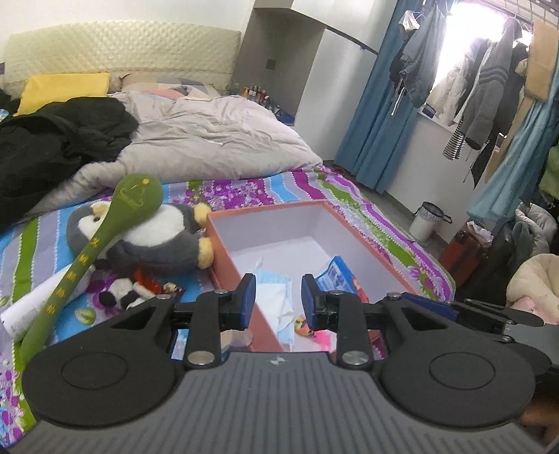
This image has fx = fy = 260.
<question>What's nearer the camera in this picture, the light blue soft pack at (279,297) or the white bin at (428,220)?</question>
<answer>The nearer one is the light blue soft pack.</answer>
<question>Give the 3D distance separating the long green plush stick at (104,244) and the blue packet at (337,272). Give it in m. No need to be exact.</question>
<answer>Around 0.45m.</answer>
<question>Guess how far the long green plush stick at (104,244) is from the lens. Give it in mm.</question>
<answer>I'd say 388mm.</answer>
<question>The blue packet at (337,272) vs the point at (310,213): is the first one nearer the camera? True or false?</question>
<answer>true</answer>
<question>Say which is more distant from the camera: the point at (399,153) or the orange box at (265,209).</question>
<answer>The point at (399,153) is further.</answer>
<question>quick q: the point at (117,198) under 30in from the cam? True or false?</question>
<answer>true</answer>
